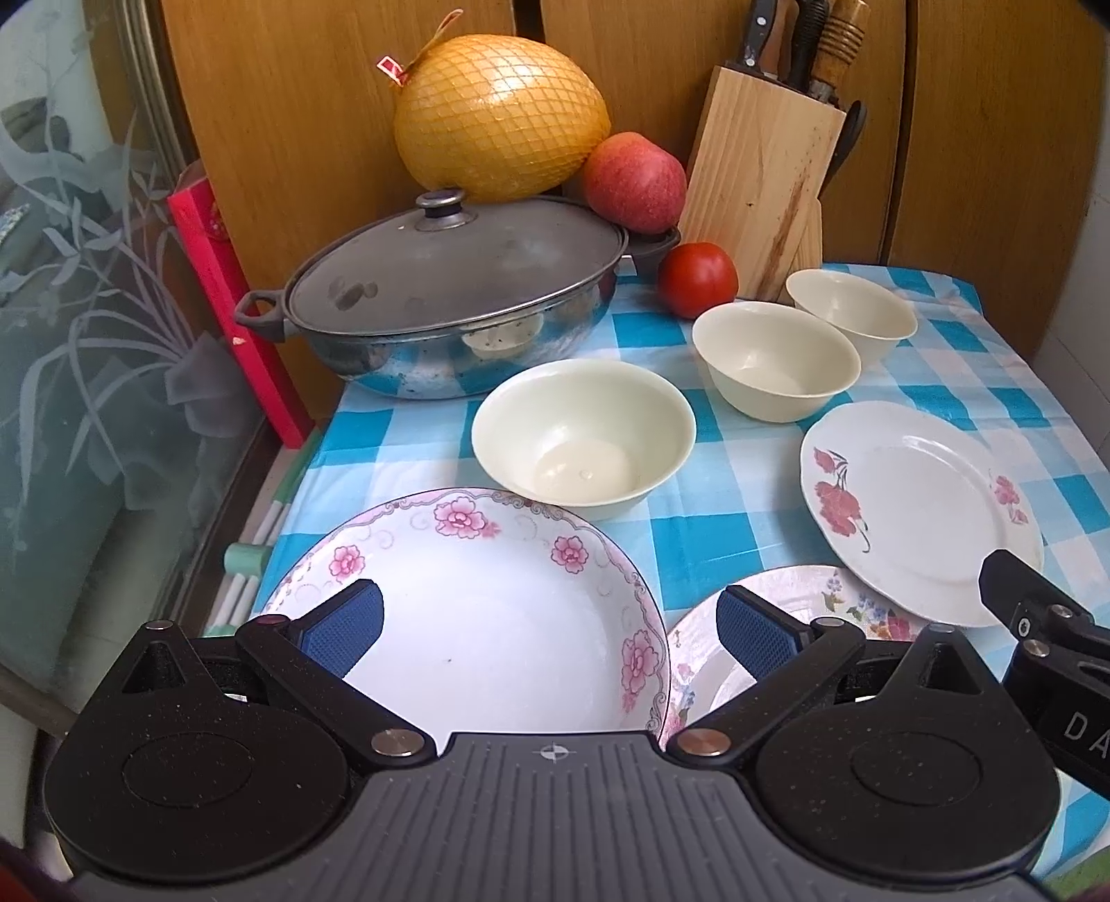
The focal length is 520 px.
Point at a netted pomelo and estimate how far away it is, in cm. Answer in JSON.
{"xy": [497, 115], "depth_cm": 28.8}
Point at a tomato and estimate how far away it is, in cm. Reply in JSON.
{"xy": [698, 278], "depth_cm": 38.4}
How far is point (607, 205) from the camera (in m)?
0.349
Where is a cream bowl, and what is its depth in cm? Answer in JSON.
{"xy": [583, 434], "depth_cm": 31.4}
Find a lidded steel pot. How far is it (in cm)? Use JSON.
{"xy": [445, 306], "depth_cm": 28.8}
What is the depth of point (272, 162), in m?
0.420
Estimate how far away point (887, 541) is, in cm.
23.6
